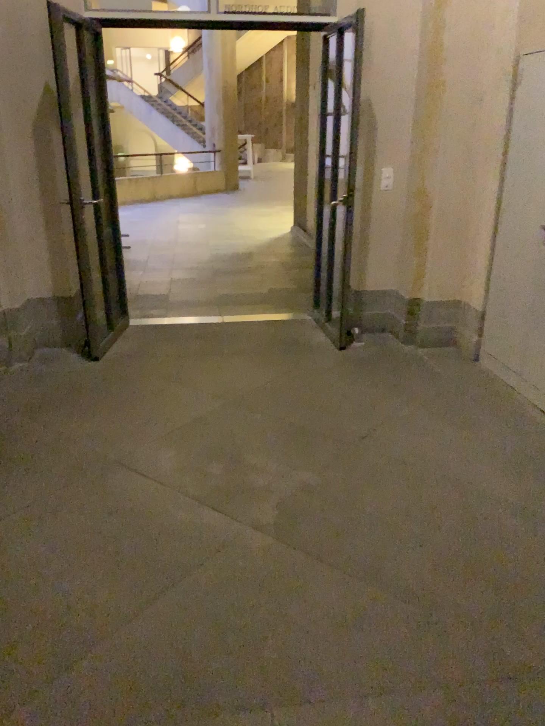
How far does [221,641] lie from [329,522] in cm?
73

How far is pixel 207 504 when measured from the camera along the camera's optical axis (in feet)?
8.40

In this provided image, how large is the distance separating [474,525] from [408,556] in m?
0.35

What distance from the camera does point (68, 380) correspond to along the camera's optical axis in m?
3.79

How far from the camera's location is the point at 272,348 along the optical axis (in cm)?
431

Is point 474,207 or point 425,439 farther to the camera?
point 474,207

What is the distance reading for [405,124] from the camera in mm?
4012

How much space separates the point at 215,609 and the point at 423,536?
2.84 feet

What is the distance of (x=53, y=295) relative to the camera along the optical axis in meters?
4.26

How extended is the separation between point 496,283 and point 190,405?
205cm

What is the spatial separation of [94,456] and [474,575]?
5.81 ft

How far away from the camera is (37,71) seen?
407 centimetres

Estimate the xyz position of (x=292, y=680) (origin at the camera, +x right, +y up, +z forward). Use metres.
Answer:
(0.06, -0.94, 1.75)

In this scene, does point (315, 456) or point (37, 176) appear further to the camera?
point (37, 176)

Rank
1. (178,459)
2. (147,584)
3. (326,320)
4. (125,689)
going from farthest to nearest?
(326,320), (178,459), (147,584), (125,689)

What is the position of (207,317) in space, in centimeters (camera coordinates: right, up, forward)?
(-53, 31, 496)

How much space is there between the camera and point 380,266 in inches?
176

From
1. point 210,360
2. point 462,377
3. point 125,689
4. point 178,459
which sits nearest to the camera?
point 125,689

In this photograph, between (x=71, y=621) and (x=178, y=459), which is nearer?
(x=71, y=621)

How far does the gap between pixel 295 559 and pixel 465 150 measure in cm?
293

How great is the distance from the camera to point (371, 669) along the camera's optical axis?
5.85ft

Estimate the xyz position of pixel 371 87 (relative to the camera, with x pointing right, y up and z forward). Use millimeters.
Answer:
(688, 1831, 4141)

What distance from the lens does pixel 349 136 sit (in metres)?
4.42
